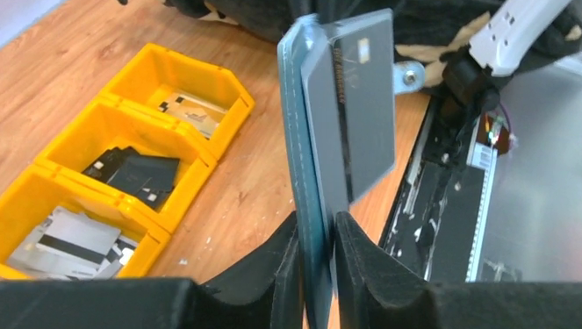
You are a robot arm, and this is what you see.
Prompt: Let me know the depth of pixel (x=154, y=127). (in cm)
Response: 52.2

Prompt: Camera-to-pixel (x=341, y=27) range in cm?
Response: 16.6

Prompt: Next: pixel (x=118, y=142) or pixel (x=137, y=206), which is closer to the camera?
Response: pixel (x=137, y=206)

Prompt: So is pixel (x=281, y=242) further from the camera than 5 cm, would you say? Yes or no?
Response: Yes

